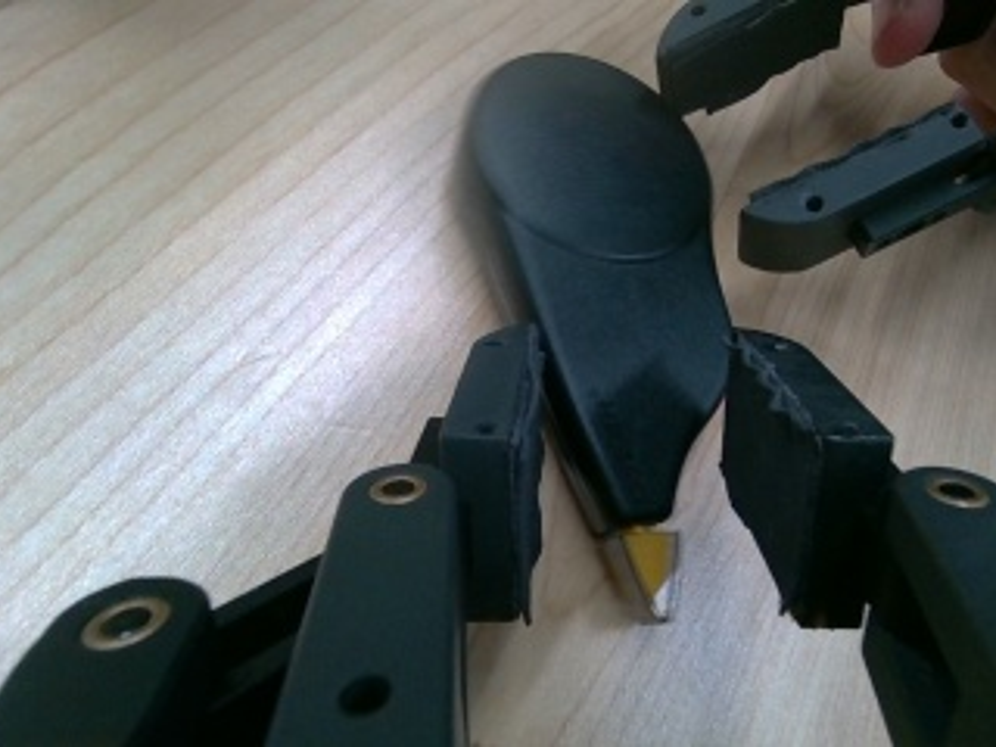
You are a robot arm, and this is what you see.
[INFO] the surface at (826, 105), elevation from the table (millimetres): 0
